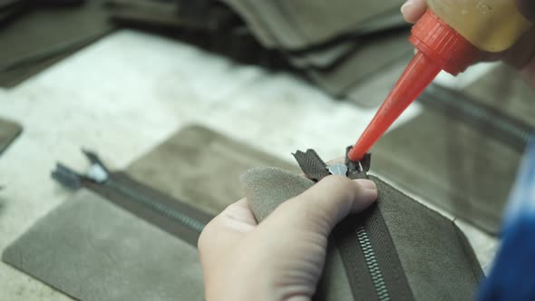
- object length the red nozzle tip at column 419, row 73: 8.5 centimetres.
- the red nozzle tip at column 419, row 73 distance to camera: 39.6 centimetres.
